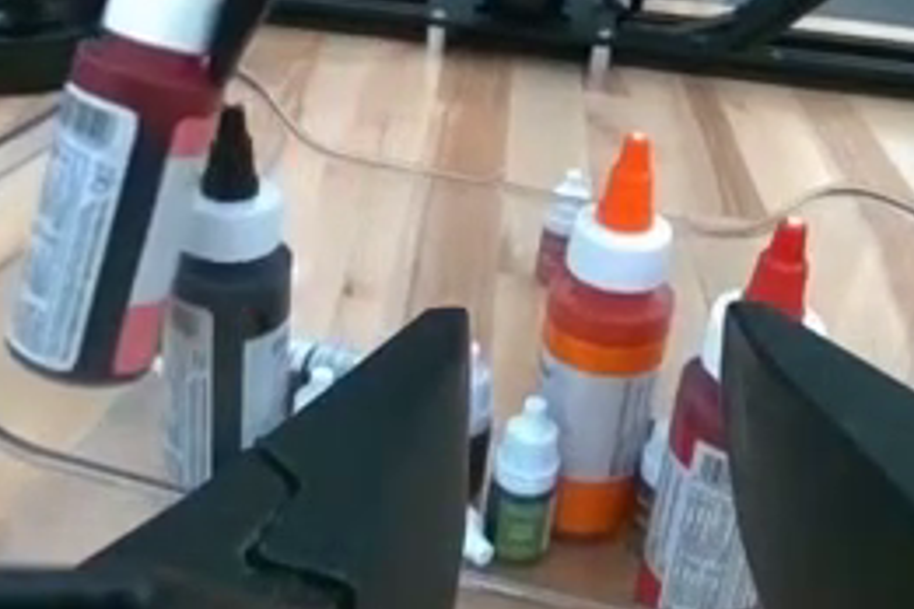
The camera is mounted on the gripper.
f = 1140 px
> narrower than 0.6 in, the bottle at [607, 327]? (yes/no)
No
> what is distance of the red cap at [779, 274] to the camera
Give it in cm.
Approximately 26.9 cm.
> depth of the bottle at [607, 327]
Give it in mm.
Approximately 308 mm.
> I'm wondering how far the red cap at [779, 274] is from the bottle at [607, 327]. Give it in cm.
approx 5.7 cm
